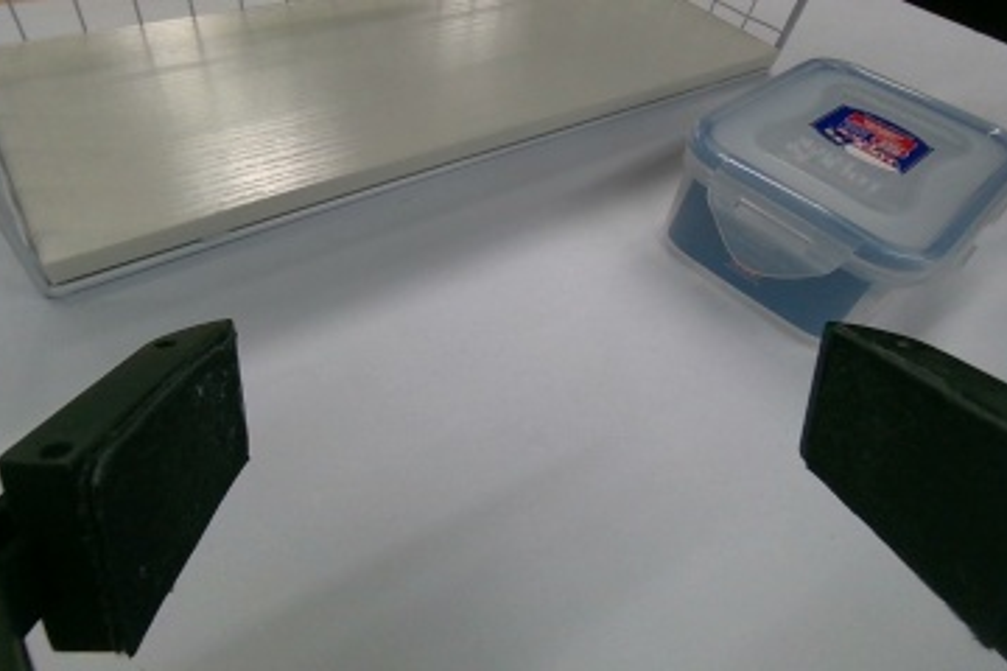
Question: Is the container at pixel 851,177 small enough across to fit a 5 cm opening? Answer yes or no.
Answer: no

Question: In three-dimensional space, how far apart are the container at pixel 851,177 and the label at pixel 874,141 in cm? Digits only.
Answer: 3.2

